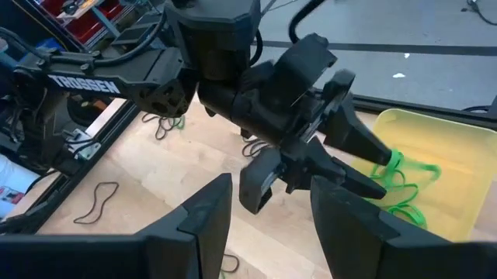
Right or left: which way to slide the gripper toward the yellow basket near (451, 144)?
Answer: Relative to my fingers, the yellow basket near (451, 144) is on my right.
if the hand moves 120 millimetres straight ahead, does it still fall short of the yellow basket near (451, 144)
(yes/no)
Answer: Yes
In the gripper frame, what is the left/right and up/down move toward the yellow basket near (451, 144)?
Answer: To line the gripper up with the yellow basket near (451, 144) in its own frame, it should move 248 millimetres right and 61 millimetres down.
